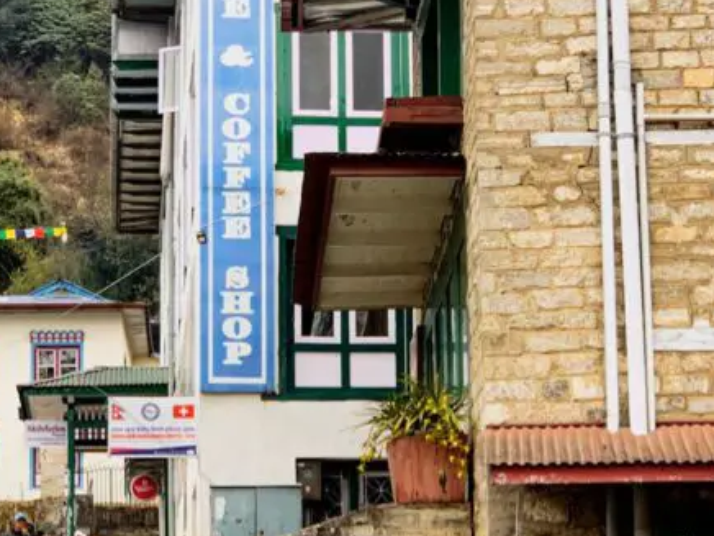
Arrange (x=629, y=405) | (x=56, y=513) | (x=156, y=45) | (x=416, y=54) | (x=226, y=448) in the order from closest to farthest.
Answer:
(x=629, y=405) → (x=416, y=54) → (x=226, y=448) → (x=156, y=45) → (x=56, y=513)

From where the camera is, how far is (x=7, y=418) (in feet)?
184

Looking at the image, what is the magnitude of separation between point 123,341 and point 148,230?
341 cm

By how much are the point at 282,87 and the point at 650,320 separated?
1531 centimetres

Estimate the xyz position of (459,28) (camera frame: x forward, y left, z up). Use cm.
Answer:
(1885, -85, 198)

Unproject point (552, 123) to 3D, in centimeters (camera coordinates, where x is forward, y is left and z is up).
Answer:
(1584, -136, 100)

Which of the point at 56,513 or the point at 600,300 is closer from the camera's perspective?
the point at 600,300

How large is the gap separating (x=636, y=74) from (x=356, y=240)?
516cm

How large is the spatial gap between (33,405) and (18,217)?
40339mm

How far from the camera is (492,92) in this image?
1586cm

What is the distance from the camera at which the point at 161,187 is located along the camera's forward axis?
4812 cm

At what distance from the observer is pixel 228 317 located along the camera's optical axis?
97.0 ft

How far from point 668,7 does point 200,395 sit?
1437 cm

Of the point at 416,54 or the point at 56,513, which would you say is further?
the point at 56,513

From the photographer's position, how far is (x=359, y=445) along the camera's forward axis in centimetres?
2929

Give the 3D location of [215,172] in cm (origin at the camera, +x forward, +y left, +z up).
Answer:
(2987, 186, 124)

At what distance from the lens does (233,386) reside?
2920 centimetres

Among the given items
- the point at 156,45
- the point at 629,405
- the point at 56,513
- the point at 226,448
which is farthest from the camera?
the point at 56,513

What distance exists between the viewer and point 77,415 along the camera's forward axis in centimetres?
3516

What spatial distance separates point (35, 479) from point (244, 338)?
26446 millimetres

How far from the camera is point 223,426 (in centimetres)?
2921

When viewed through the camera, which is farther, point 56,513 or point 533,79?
point 56,513

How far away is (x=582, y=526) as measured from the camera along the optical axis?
1551cm
